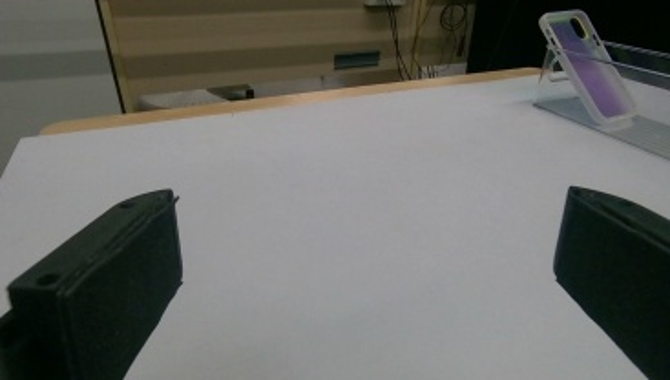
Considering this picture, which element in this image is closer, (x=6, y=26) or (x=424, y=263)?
(x=424, y=263)

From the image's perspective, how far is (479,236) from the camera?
0.873 ft

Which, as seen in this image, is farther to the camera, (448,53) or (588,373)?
(448,53)

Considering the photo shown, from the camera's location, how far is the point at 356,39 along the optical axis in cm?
159.8

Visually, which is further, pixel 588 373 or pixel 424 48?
pixel 424 48

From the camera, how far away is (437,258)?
24.5 cm

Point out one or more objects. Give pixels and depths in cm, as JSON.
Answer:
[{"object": "case", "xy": [588, 70], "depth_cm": 45.0}]

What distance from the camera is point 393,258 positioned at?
24.4 cm

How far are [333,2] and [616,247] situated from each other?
157.0 centimetres

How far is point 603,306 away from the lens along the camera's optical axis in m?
0.083

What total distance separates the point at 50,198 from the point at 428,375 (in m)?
0.283

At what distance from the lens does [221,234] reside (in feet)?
0.843

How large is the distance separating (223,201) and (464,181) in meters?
0.194

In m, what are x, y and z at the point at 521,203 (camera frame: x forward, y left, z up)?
(0.303, -0.141, -0.010)

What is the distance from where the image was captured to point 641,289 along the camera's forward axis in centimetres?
7.4

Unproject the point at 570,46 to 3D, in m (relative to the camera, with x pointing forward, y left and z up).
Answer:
(0.465, -0.277, 0.169)

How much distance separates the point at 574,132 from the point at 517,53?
115.7cm

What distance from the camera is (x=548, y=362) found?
0.186 m
